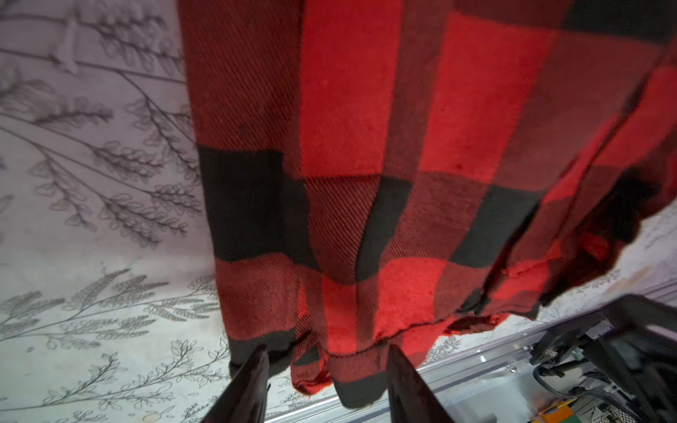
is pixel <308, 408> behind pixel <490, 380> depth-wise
no
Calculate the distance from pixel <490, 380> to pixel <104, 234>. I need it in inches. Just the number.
16.5
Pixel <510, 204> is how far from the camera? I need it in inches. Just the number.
3.2
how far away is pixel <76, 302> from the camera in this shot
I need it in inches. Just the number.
3.5
